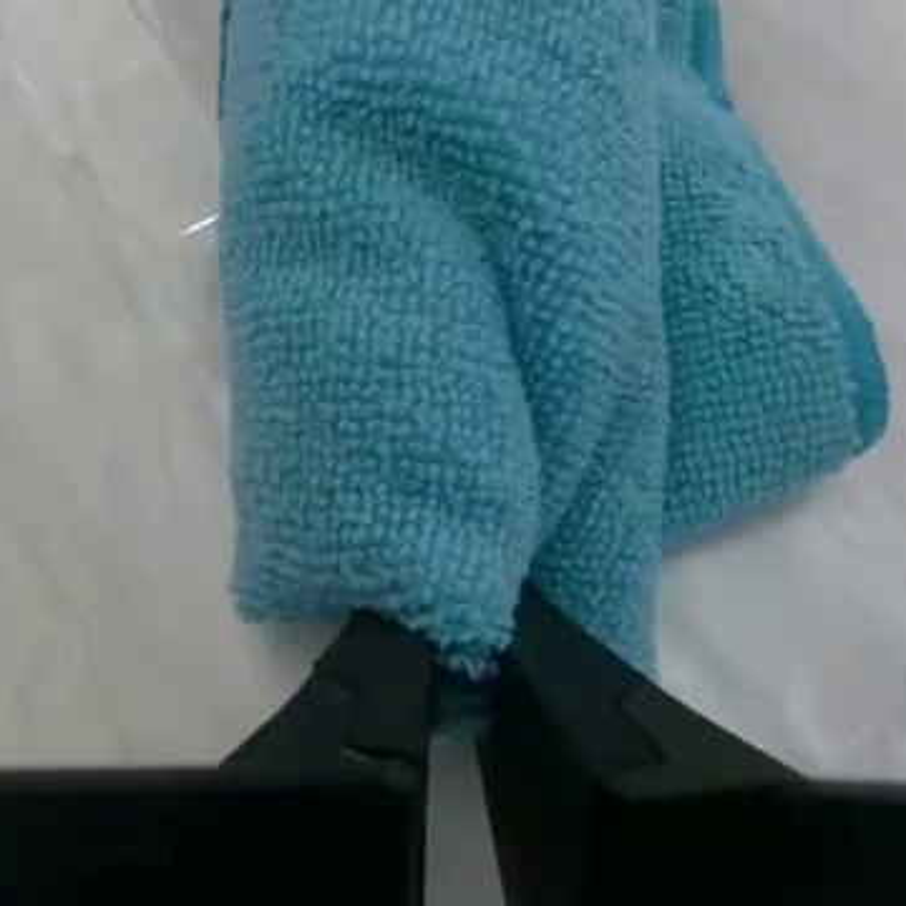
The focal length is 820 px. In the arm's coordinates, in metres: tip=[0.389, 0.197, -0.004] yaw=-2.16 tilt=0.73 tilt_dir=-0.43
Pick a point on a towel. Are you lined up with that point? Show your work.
Towel: at (456, 303)
Going straight down, the gripper lands at: (461, 593)
Offset right in the picture ≈ 0.002 m
Offset up in the picture ≈ 0.030 m
Picture right, in the arm's axes = (cos(yaw), sin(yaw)) = (cos(-2.16), sin(-2.16)) = (-0.556, -0.831)
Picture up, in the arm's axes = (-sin(yaw), cos(yaw)) = (0.831, -0.556)
Move = offset right * picture right + offset up * picture up = 0.002 * (-0.556, -0.831) + 0.030 * (0.831, -0.556) = (0.024, -0.018) m
New position = tip + move = (0.389, 0.197) + (0.024, -0.018) = (0.413, 0.179) m
Length of the move = sqrt(0.024^2 + (-0.018)^2) = 0.030 m
Lined up (within 0.02 m)? 0.030 >= 0.02, so no
